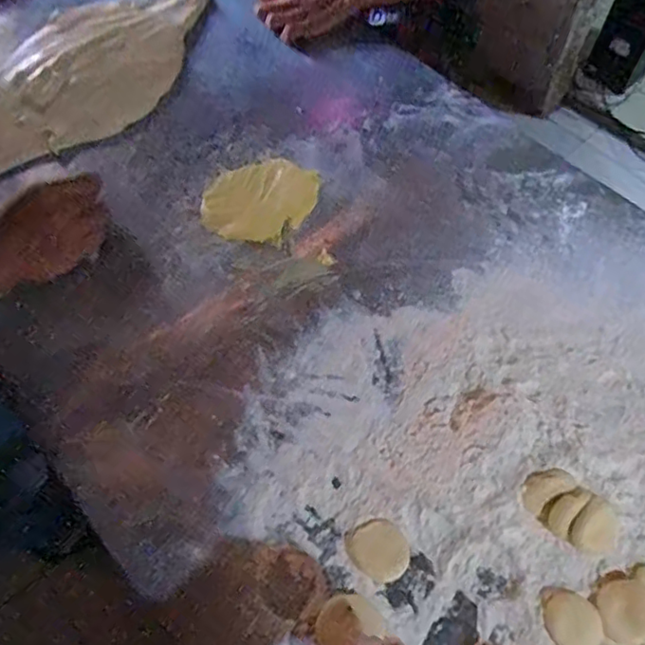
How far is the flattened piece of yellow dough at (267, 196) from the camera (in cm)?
65.0
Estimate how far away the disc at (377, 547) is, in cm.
47.3
